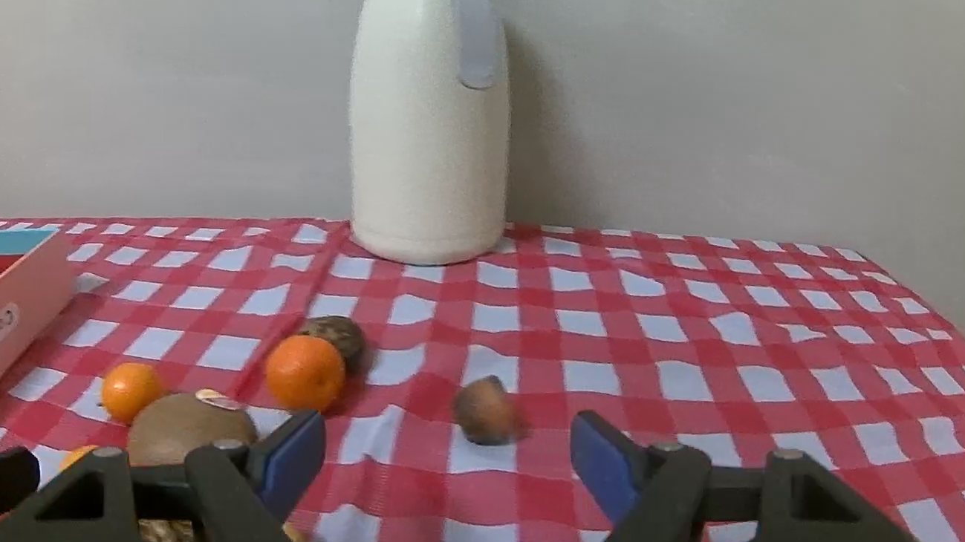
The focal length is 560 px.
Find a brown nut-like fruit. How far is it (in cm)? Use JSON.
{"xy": [486, 410], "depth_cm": 23.6}
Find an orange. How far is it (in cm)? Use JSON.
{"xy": [304, 370], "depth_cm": 25.2}
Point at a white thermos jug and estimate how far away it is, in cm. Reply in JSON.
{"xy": [428, 99], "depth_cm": 37.4}
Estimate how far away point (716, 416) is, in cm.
26.6
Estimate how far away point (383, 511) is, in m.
0.21
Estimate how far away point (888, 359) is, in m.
0.30
